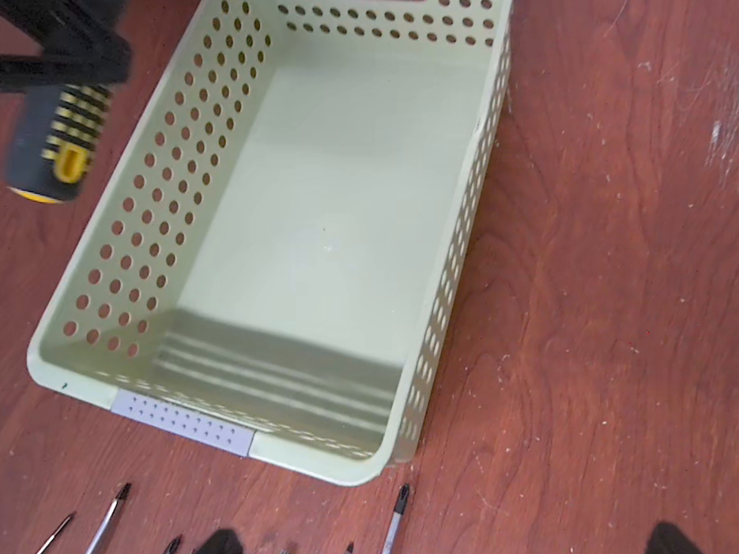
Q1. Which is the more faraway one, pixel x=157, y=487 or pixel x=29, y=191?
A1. pixel x=157, y=487

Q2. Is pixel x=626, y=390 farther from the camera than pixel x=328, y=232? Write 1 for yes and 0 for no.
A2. 0

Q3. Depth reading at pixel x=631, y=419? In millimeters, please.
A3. 281 mm

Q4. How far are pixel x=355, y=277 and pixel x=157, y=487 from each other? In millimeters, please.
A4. 172 mm

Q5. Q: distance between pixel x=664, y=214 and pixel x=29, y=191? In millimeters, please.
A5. 333 mm

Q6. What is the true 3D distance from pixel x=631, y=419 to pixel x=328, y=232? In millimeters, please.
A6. 224 mm

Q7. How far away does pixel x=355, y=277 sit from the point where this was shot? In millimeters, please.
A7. 362 mm

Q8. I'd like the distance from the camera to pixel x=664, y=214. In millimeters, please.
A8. 308 mm

